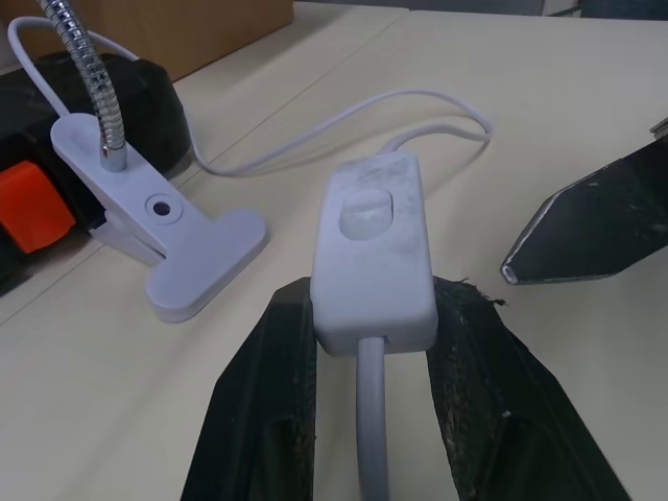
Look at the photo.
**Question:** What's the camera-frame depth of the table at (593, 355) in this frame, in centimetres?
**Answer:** about 16.6 centimetres

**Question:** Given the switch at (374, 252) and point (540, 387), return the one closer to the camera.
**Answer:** point (540, 387)

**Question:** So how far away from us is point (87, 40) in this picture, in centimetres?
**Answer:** about 15.7 centimetres

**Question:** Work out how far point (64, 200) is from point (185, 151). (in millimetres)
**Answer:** about 84 millimetres

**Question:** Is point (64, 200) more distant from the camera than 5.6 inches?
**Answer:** yes

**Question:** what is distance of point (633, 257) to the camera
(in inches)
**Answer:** about 4.3 inches

